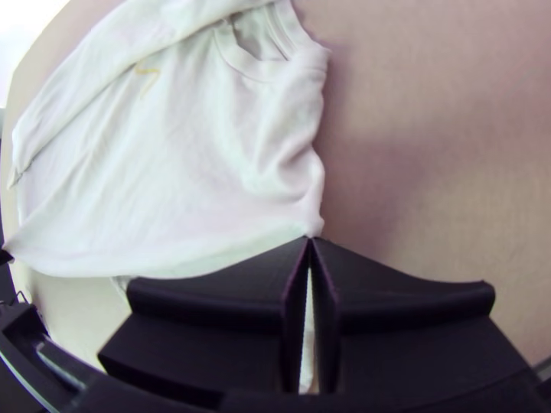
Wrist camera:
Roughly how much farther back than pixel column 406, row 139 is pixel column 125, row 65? Roughly 0.051 m.
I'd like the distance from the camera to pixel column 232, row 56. Pixel column 232, row 56 sits about 0.167 m away.
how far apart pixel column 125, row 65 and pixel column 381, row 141 approx 0.234 m
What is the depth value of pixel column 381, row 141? It's 0.148 m away.
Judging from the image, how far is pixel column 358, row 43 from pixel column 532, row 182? It comes to 0.159 m.
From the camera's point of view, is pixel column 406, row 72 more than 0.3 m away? No
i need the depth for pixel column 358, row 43 Roughly 0.145 m.
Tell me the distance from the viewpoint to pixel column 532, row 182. It's 0.115 m away.
